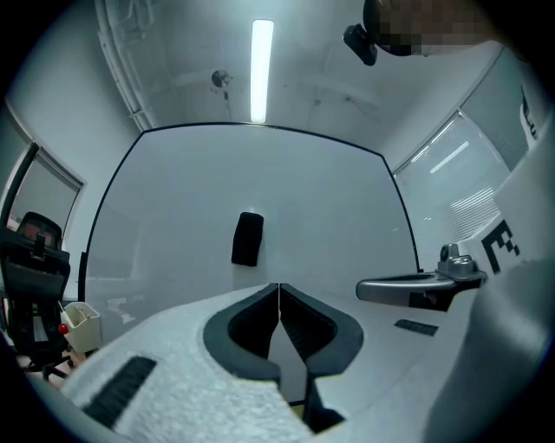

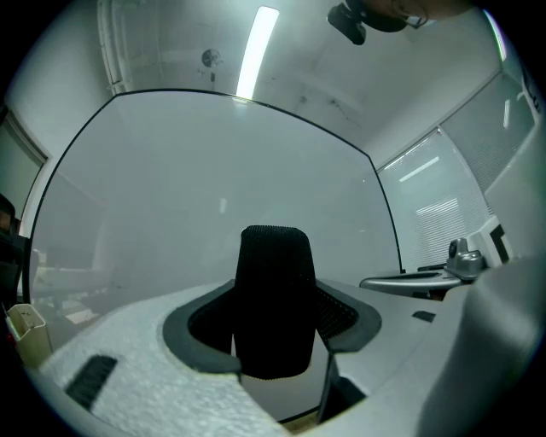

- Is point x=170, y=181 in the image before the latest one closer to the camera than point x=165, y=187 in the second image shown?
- no
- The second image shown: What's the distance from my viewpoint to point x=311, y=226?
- 10.0 inches
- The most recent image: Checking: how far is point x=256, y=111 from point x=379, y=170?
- 76.8 inches
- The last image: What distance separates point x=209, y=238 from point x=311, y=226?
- 7.4 inches
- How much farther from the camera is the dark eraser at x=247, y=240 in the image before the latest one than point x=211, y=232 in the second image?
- 3.0 inches
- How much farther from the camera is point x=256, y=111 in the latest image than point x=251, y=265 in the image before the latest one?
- 2.6 inches
